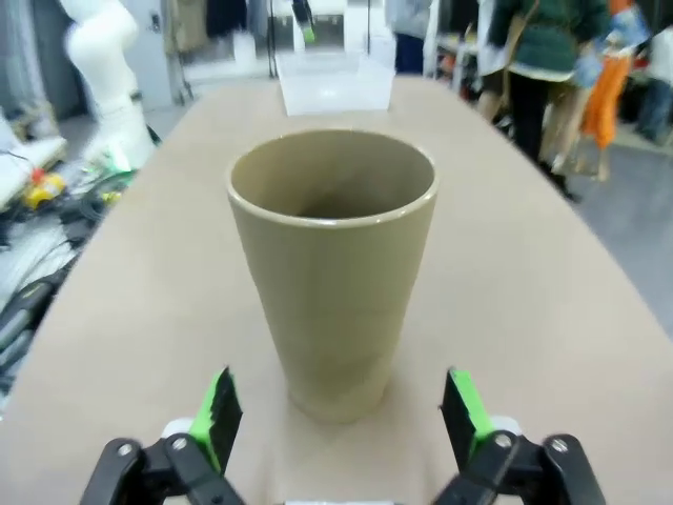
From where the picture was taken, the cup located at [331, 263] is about 130 mm away.
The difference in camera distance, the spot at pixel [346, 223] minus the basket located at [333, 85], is -505 mm.
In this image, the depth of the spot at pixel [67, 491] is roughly 174 mm.
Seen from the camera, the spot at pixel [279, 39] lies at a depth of 3337 mm.
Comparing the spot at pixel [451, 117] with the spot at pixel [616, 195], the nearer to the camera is the spot at pixel [451, 117].
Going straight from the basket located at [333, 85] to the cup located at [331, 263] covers 588 mm.
